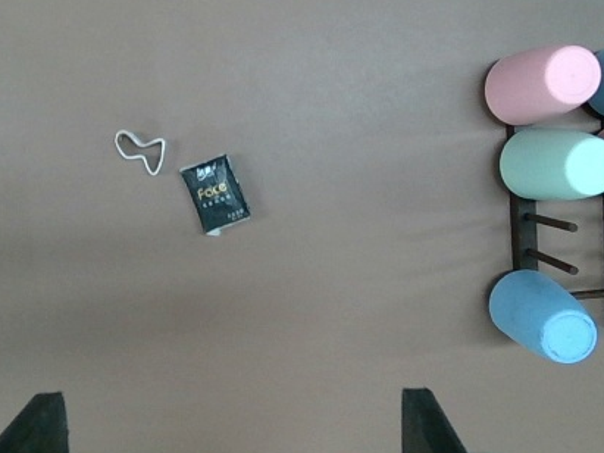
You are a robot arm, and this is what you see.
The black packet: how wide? 2.0 inches
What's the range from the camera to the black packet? 24.0 inches
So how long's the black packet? 2.8 inches
